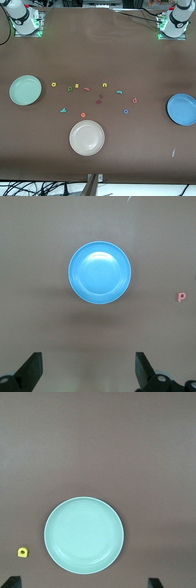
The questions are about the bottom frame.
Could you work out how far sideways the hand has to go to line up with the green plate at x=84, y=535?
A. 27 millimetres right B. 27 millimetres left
B
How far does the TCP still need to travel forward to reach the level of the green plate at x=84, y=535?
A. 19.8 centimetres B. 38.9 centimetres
B
